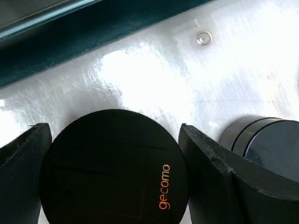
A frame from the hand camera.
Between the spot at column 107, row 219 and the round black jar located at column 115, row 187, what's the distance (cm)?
1.0
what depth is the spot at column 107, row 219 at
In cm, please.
10.4
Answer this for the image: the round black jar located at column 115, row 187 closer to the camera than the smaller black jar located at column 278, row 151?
Yes.
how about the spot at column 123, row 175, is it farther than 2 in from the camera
Yes.
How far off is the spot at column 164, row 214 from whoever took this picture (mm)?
106
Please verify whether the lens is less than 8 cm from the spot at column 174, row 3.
No.
